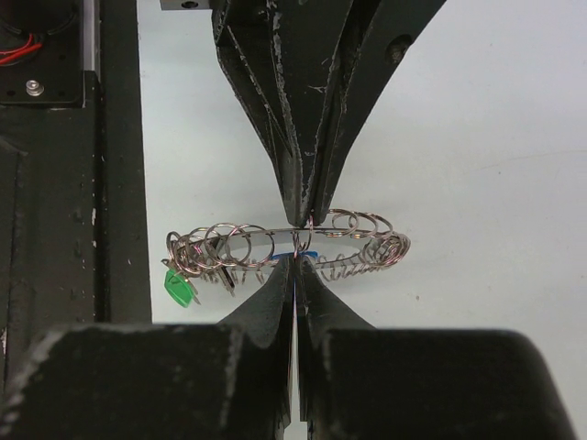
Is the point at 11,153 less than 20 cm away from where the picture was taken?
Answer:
no
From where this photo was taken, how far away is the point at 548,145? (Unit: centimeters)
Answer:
46.6 cm, roughly.
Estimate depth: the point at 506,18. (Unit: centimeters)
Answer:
Looks like 52.5 cm.
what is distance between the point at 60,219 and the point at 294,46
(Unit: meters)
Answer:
My estimate is 0.294 m.
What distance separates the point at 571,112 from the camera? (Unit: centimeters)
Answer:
Somewhere near 49.6 cm.
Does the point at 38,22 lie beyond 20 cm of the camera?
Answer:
yes
